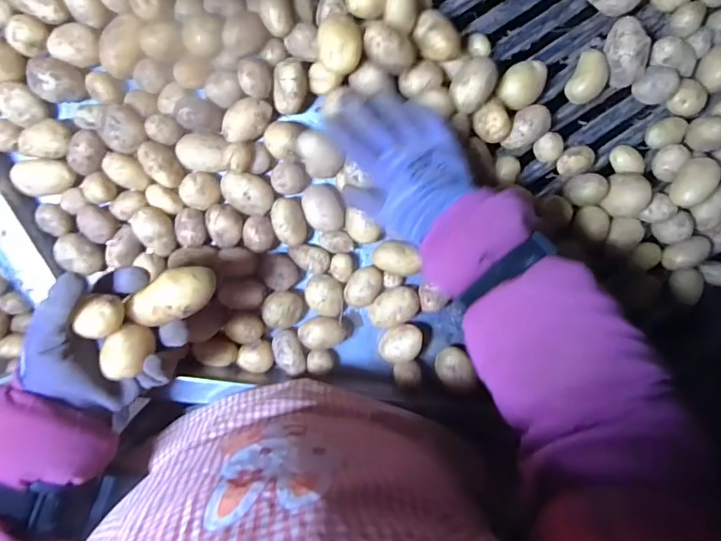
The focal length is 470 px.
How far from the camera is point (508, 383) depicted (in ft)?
1.09

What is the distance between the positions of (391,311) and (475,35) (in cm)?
28.4

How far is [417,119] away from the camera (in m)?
0.41

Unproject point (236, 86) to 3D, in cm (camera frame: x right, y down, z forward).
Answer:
(-11.5, -17.0, 43.3)

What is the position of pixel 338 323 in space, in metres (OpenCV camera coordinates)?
(-0.022, 0.053, 0.464)

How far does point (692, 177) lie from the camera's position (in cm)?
45.9

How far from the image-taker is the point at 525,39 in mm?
485

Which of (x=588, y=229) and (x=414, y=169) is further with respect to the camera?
(x=588, y=229)

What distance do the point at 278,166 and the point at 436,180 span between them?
6.34 inches

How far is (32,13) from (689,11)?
613mm

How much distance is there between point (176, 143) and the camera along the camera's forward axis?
0.44 meters

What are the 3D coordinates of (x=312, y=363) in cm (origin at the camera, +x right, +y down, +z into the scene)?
(-4.9, 9.5, 47.9)

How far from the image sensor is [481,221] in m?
0.33

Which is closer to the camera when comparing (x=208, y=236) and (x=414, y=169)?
(x=414, y=169)

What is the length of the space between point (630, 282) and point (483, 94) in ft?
0.85

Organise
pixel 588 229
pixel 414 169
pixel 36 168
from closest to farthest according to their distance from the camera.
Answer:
pixel 414 169 < pixel 36 168 < pixel 588 229

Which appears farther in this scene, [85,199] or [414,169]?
[85,199]

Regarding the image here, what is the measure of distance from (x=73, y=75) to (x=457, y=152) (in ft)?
1.15

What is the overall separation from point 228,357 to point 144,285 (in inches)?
5.34

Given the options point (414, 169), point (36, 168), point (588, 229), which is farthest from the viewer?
point (588, 229)

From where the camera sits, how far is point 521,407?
328 millimetres

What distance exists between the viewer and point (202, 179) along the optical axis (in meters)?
0.45

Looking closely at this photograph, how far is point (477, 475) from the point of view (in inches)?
14.94
